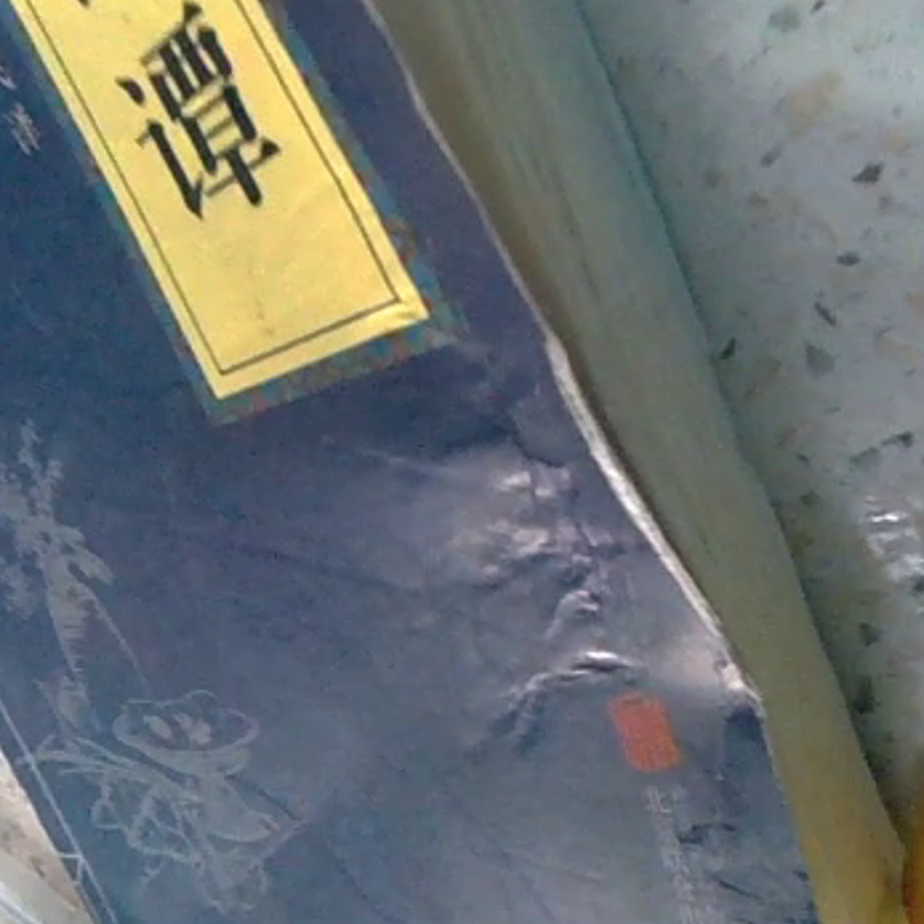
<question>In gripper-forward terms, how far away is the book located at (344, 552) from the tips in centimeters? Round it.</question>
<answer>roughly 2cm</answer>
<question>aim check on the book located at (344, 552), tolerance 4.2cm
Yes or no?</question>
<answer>yes</answer>
